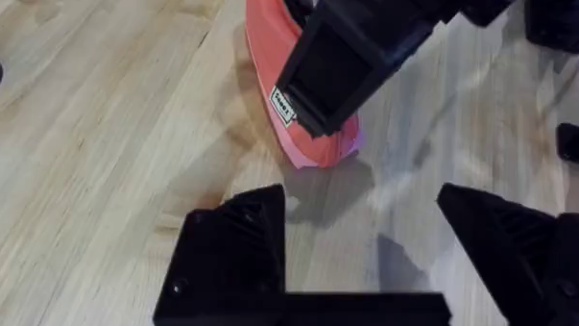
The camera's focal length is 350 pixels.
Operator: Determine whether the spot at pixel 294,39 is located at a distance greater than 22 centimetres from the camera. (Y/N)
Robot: Y
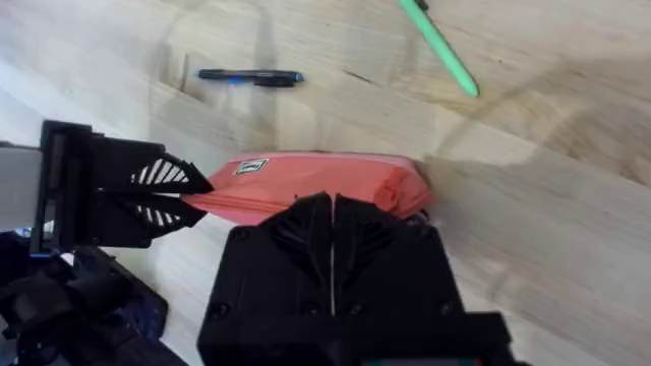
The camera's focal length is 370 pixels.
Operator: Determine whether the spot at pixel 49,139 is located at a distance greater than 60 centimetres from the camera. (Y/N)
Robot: N
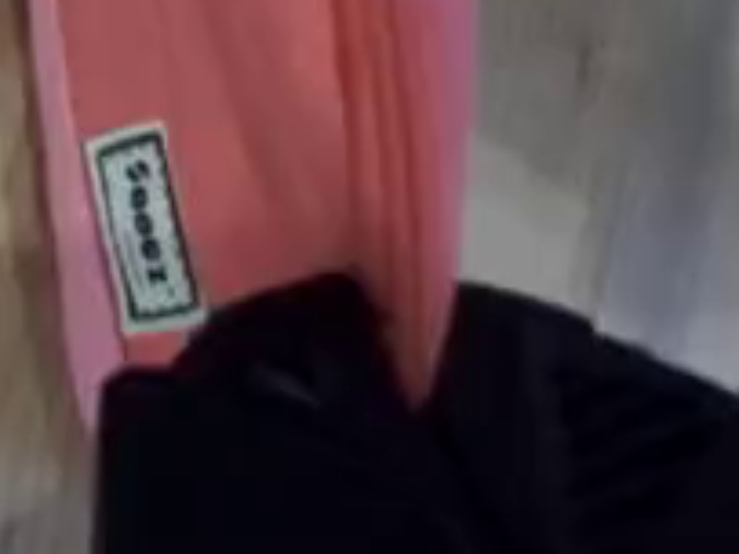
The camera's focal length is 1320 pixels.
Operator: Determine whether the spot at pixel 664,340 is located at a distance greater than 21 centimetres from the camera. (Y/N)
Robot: Y
